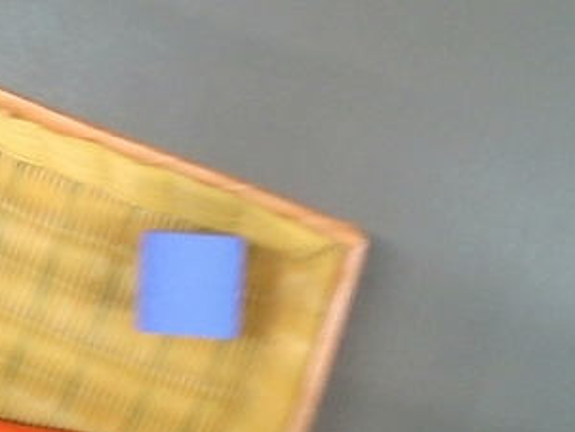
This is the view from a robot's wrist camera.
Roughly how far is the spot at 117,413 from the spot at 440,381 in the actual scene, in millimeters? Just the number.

222

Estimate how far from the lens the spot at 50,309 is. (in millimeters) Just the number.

490

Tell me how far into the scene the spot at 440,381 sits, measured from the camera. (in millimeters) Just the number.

516

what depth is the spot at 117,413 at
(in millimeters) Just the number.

494

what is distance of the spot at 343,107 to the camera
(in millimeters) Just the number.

505

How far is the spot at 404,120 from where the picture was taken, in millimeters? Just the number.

508

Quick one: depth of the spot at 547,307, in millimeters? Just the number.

520

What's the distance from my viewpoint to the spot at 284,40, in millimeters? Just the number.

500

